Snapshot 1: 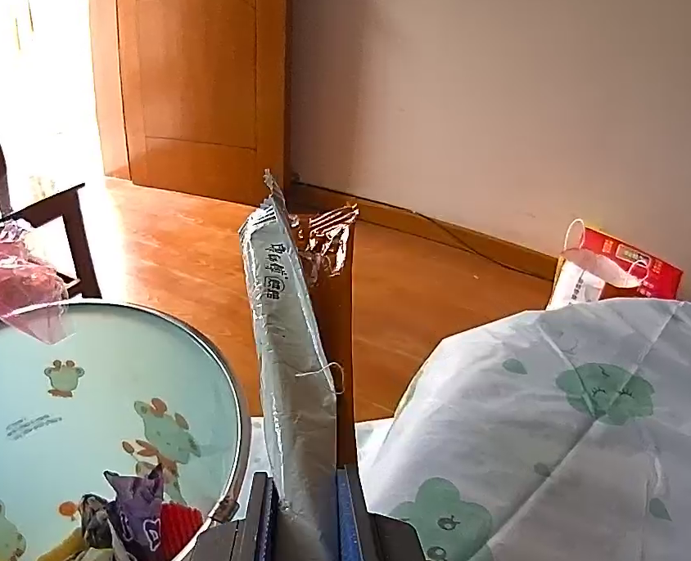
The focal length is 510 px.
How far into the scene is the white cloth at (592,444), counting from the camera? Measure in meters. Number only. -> 0.21
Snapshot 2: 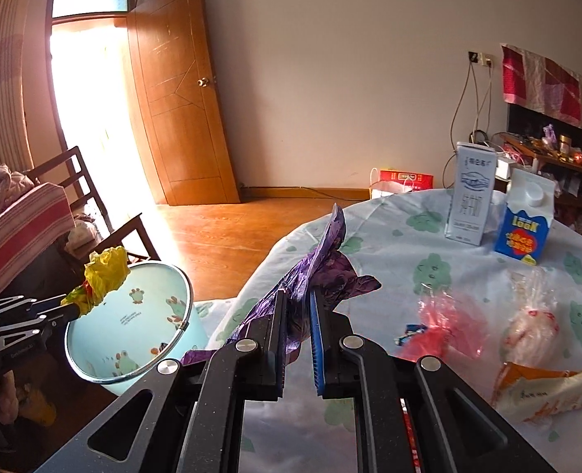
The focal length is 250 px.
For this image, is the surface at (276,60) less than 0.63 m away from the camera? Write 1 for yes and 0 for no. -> 0
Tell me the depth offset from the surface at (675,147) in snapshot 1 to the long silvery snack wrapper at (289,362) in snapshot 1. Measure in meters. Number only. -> -1.17
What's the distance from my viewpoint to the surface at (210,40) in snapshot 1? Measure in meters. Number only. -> 1.67
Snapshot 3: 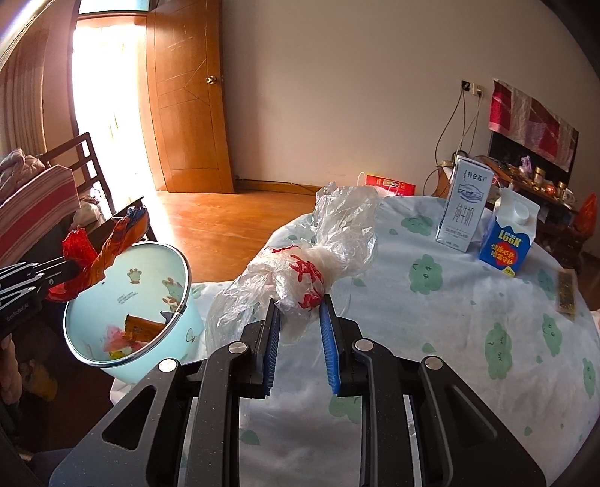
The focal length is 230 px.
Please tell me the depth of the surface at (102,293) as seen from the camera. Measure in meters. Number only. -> 0.29
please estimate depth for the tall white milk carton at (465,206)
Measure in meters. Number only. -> 0.26
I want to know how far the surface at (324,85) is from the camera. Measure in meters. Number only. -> 1.29
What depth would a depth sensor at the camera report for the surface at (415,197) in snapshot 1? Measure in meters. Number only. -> 1.79
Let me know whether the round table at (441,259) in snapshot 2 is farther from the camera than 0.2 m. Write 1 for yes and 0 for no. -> 1
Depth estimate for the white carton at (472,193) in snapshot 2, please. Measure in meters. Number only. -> 0.26
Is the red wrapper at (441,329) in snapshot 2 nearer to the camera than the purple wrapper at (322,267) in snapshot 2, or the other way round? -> purple wrapper
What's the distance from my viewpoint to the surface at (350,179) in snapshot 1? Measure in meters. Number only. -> 1.87
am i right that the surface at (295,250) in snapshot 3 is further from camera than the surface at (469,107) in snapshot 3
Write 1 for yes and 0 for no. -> 0
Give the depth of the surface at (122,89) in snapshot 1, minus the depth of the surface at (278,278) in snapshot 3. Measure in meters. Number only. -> 1.83
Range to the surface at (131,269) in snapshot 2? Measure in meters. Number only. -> 0.36
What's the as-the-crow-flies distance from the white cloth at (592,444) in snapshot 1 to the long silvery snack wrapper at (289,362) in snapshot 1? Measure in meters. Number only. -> 0.17
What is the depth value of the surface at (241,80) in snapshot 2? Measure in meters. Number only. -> 1.52
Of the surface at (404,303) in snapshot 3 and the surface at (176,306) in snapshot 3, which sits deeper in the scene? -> surface at (176,306) in snapshot 3
